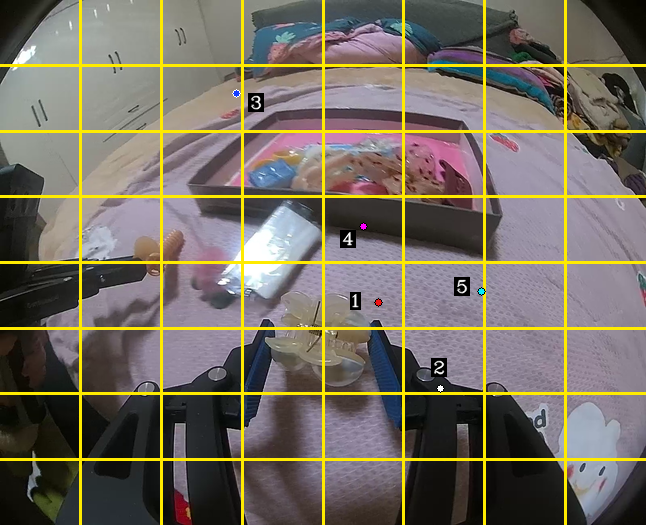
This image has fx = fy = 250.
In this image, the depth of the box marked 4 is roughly 20 cm.
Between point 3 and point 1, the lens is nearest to point 1.
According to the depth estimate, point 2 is 7 cm from the camera.
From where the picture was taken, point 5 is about 15 cm away.
